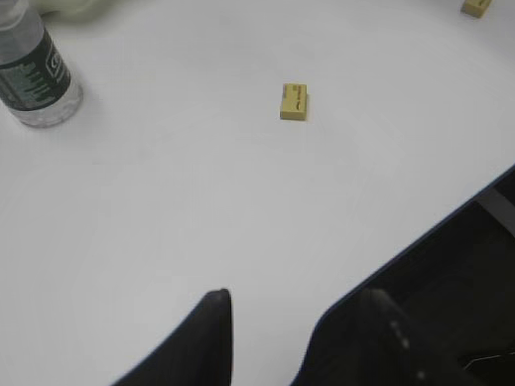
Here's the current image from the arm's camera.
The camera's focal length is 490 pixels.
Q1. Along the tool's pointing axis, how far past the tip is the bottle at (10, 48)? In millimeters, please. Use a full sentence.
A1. Along the gripper's pointing direction, the bottle at (10, 48) lies ahead of the fingertips by 263mm.

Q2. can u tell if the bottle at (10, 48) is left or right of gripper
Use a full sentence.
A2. To line up with the bottle at (10, 48), the gripper must shift left.

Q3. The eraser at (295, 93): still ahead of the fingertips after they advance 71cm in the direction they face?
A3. no

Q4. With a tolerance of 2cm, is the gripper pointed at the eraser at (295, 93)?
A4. yes

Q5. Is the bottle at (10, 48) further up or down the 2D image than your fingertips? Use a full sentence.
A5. The bottle at (10, 48) is further up in the 2D image.

